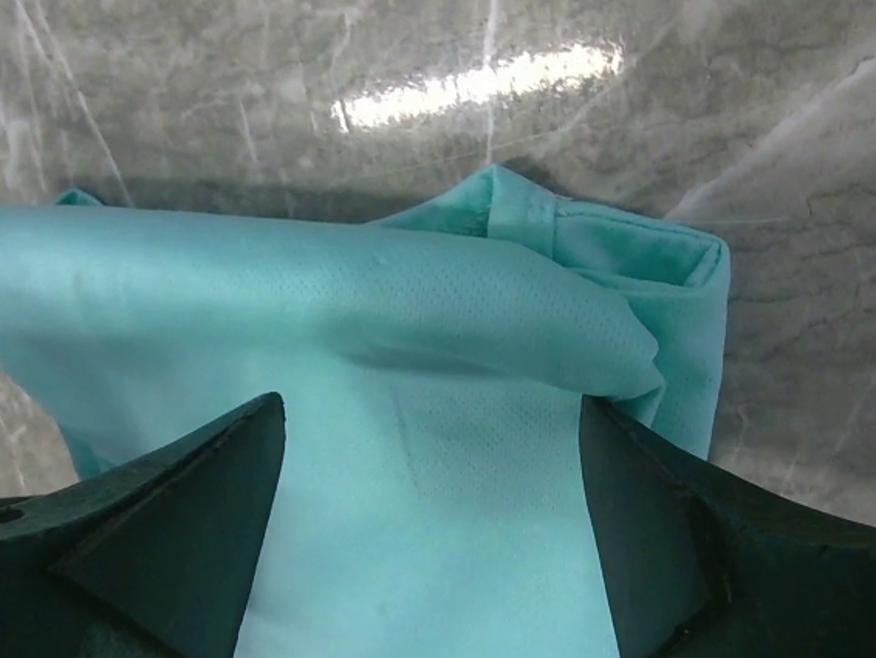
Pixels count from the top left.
**Question:** How far laterally do the gripper fingers have to travel to be aligned with the teal cloth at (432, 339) in metres?
**Answer:** right 0.002

